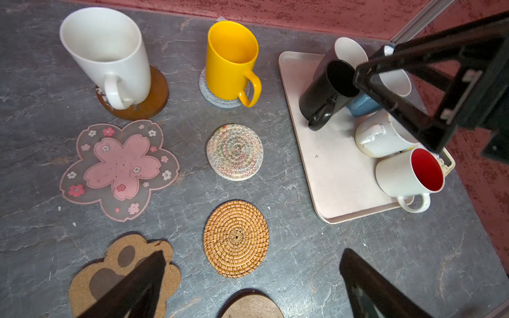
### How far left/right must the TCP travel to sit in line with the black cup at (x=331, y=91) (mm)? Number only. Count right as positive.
146

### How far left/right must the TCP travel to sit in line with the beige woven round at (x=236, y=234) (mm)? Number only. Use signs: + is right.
-24

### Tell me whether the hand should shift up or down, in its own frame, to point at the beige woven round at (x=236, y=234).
down

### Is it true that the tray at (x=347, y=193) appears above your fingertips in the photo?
yes

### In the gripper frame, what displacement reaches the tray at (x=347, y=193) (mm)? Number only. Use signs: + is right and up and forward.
201, -143, 239

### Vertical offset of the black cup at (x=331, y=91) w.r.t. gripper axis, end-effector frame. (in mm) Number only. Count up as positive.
43

